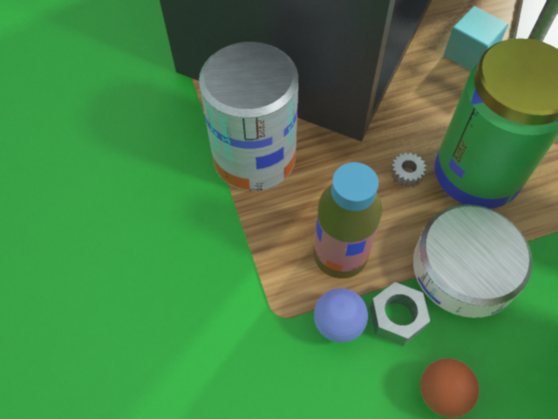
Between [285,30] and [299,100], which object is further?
[299,100]

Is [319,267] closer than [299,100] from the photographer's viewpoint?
Yes

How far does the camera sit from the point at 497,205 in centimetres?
48.7

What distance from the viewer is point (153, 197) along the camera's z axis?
1.660 feet

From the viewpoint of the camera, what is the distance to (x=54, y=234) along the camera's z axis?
0.489 meters

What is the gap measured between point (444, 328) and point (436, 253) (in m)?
0.060

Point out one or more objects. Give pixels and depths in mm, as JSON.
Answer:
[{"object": "cube", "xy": [473, 37], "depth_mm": 544}, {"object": "bottle", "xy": [347, 221], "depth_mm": 392}]

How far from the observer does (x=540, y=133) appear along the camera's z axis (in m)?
0.400

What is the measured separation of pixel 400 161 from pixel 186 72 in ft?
0.742

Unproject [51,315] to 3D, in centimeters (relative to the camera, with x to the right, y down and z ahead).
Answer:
(-17.8, 8.3, 45.4)

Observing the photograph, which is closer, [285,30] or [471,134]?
[471,134]

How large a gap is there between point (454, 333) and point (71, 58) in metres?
0.450

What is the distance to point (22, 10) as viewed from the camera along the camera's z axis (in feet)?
2.039

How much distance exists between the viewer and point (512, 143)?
0.410 metres

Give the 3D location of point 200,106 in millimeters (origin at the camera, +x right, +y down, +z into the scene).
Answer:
(-76, -99, 556)

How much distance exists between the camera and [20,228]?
1.614ft

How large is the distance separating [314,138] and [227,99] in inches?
5.42

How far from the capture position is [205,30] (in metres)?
0.503
